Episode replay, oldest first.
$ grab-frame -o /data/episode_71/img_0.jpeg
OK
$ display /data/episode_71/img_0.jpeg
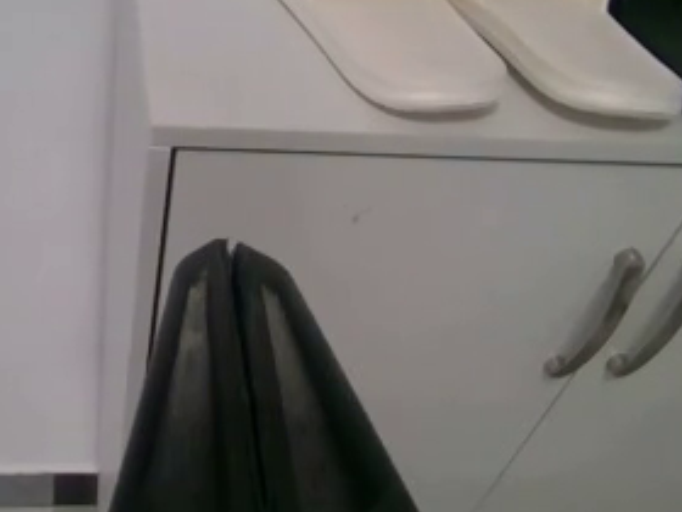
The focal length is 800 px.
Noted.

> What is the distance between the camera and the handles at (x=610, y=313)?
35.2 cm
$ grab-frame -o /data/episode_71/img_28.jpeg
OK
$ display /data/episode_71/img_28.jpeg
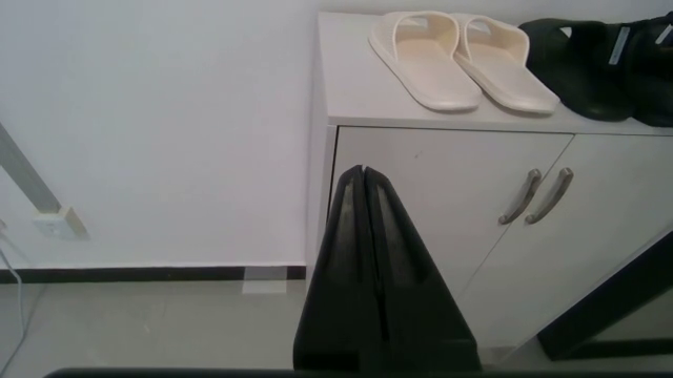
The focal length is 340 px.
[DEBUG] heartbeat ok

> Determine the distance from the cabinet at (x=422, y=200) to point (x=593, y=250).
26.7 cm
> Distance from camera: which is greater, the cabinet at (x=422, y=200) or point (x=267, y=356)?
point (x=267, y=356)
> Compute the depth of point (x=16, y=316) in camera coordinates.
68.7 cm
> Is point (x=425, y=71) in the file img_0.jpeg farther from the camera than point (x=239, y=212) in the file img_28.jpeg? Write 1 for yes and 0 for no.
0
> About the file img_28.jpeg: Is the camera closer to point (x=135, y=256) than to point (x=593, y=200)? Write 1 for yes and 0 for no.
0
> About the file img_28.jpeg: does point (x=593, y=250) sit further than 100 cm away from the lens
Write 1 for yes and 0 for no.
0
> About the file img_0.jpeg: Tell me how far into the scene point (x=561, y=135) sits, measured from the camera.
29.6 cm
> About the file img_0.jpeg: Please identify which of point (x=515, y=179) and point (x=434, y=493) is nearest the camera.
point (x=515, y=179)
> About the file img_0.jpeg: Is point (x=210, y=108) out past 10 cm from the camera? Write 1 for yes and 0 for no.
1
